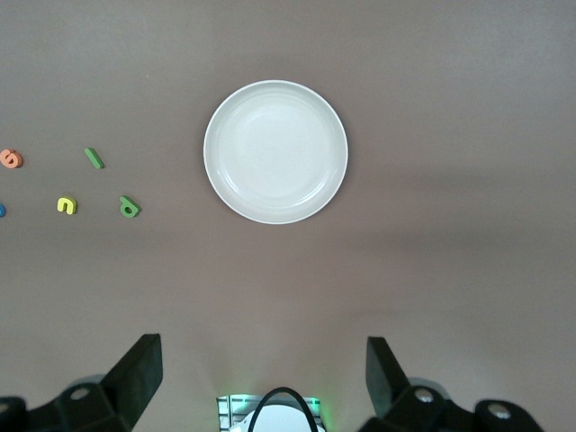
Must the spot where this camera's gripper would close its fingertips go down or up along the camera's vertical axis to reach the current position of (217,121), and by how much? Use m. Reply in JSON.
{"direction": "up", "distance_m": 0.189}

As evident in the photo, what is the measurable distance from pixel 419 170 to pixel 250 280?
315 mm

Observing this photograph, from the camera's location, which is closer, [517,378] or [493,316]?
[493,316]

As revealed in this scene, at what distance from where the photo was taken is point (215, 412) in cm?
68.2

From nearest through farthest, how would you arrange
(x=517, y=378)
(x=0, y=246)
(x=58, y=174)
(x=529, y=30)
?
(x=529, y=30), (x=58, y=174), (x=0, y=246), (x=517, y=378)

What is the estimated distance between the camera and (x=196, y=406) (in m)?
0.678

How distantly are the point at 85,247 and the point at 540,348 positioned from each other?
799 millimetres

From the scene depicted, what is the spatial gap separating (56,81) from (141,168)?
15.9cm

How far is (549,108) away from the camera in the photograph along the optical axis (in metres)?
0.476

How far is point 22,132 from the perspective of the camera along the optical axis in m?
0.499

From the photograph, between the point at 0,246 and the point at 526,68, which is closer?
the point at 526,68

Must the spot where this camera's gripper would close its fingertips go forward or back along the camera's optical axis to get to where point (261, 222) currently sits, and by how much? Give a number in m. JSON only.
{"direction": "forward", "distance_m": 0.377}

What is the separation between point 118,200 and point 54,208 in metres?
0.105

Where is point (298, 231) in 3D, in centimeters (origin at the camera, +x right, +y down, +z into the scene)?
(1.3, 2.2, 54.4)

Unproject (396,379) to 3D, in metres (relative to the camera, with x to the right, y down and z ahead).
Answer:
(0.035, 0.054, 0.115)

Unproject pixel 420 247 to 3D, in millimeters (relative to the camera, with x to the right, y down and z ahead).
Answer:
(206, 48, 549)

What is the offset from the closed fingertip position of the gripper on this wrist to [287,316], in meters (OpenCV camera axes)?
(0.006, 0.111, 0.435)

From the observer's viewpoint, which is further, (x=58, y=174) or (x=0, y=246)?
(x=0, y=246)

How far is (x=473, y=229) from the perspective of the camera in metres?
0.537

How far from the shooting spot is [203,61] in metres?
0.464

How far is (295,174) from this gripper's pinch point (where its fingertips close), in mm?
368

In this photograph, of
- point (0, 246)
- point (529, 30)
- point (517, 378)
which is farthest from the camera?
point (517, 378)

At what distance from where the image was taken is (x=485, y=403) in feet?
0.329

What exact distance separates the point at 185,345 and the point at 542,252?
2.032 ft

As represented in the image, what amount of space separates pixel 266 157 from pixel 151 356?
0.391 metres

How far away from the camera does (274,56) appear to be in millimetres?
460

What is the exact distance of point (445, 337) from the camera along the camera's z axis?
1.995 ft
